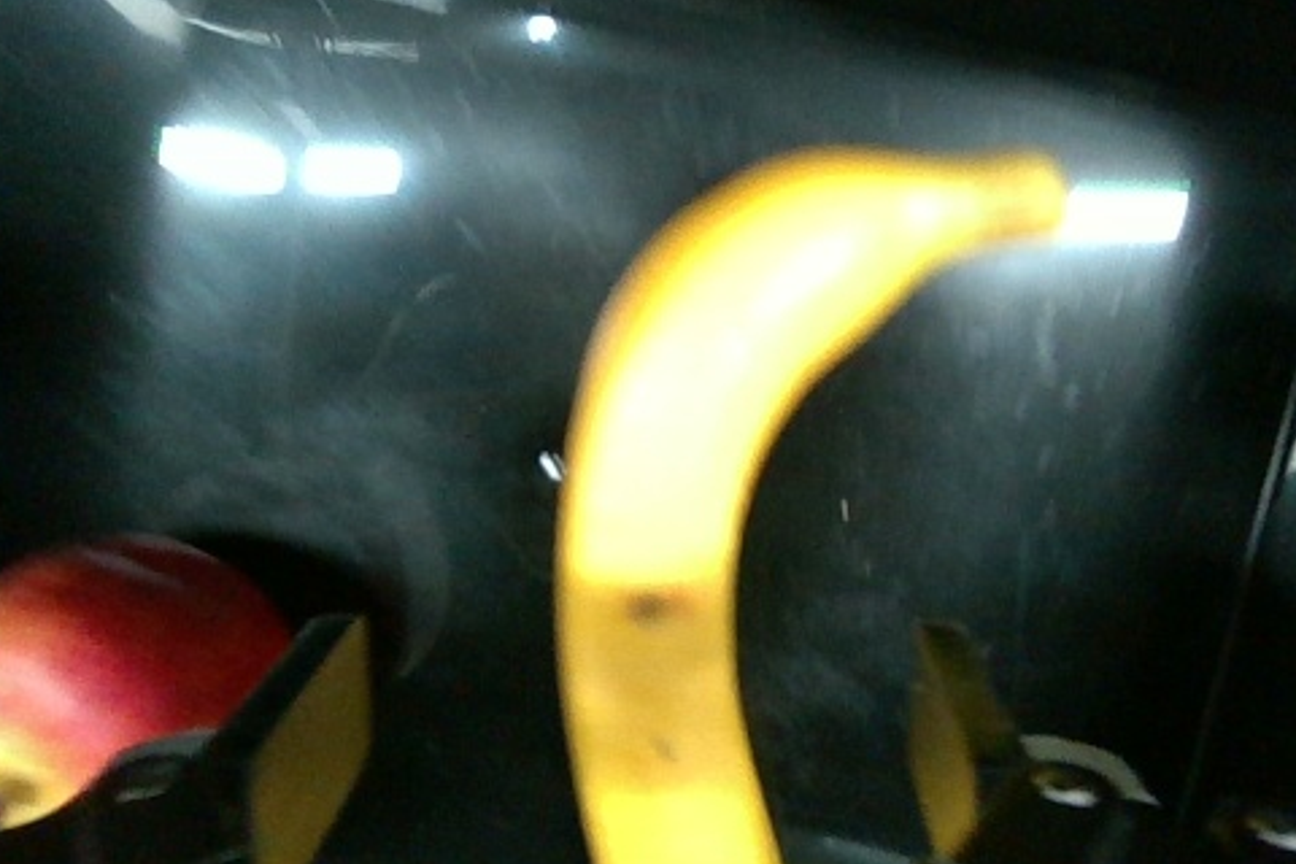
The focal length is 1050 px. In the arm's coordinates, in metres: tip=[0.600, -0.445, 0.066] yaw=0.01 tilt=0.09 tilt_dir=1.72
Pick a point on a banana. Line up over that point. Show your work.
Banana: pixel (668, 530)
Where the gripper would land: (637, 689)
Gap right in the picture ≈ 0.005 m
Gap up in the picture ≈ 0.024 m
Picture right, in the arm's axes = (cos(yaw), sin(yaw)) = (cos(0.01), sin(0.01)) = (1.000, 0.010)
Picture up, in the arm's axes = (-sin(yaw), cos(yaw)) = (-0.010, 1.000)
Move = gap right × picture right + gap up × picture up = 0.005 × (1.000, 0.010) + 0.024 × (-0.010, 1.000) = (0.005, 0.024) m
New position = tip + move = (0.600, -0.445) + (0.005, 0.024) = (0.605, -0.421) m
Distance to move = √(0.005² + 0.024²) = 0.025 m
Lined up before the move (within 0.02 m)? 0.025 ≥ 0.02, so no
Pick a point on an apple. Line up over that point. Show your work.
Apple: pixel (49, 673)
Where the gripper would land: (637, 689)
Gap right in the picture ≈ -0.094 m
Gap up in the picture ≈ 0.003 m
Picture right, in the arm's axes = (cos(yaw), sin(yaw)) = (cos(0.01), sin(0.01)) = (1.000, 0.010)
Picture up, in the arm's axes = (-sin(yaw), cos(yaw)) = (-0.010, 1.000)
Move = gap right × picture right + gap up × picture up = -0.094 × (1.000, 0.010) + 0.003 × (-0.010, 1.000) = (-0.094, 0.002) m
New position = tip + move = (0.600, -0.445) + (-0.094, 0.002) = (0.506, -0.443) m
Distance to move = √((-0.094)² + 0.002²) = 0.094 m
Lined up before the move (within 0.02 m)? 0.094 ≥ 0.02, so no
